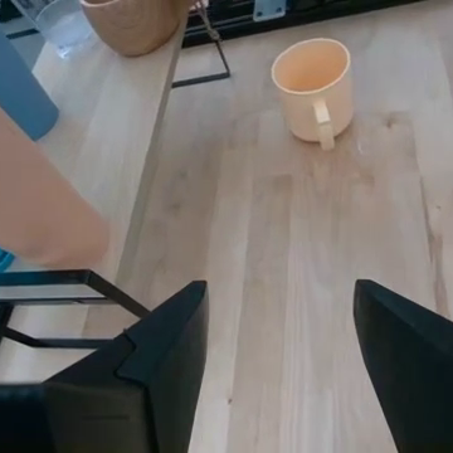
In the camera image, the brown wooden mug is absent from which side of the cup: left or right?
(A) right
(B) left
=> A
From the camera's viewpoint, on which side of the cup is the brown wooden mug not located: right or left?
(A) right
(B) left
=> A
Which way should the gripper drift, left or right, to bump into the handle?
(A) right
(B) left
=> A
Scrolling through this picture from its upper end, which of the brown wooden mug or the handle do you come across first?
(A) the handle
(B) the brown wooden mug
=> B
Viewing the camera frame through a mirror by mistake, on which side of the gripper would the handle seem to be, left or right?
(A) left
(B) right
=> A
